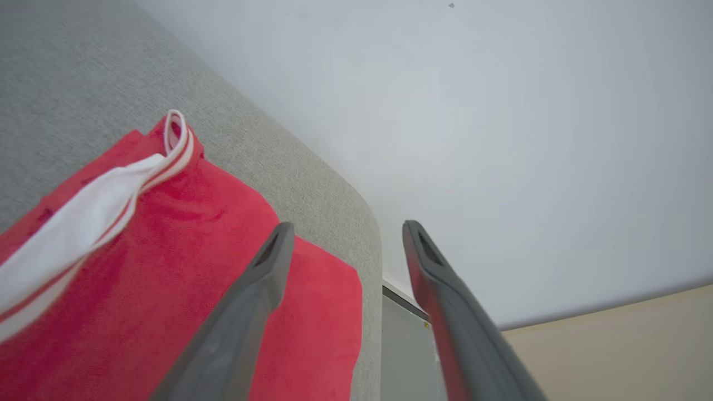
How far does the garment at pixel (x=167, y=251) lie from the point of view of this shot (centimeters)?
13.1 centimeters

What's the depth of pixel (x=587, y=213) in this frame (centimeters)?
53.3 centimeters

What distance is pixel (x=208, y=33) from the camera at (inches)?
14.8 inches

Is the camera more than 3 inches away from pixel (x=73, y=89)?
Yes

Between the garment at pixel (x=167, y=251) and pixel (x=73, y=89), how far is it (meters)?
0.121 meters

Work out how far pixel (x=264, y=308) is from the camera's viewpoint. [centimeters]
7.8 centimeters

